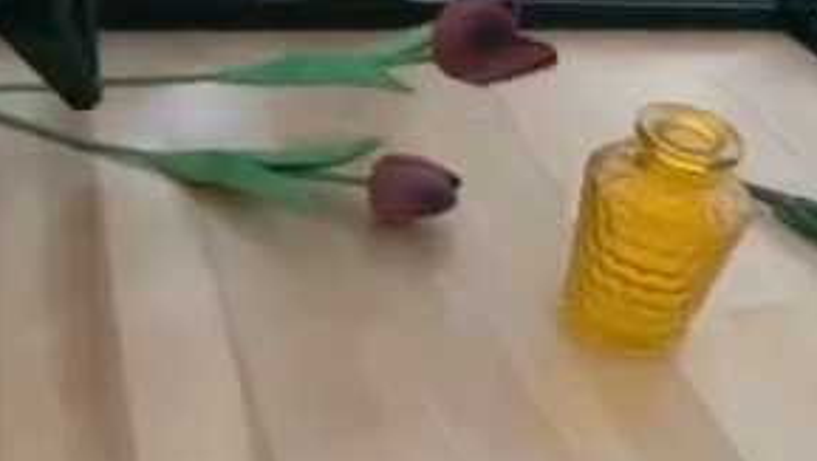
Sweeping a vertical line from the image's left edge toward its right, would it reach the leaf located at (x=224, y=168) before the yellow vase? yes
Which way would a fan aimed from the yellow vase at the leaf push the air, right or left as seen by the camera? left
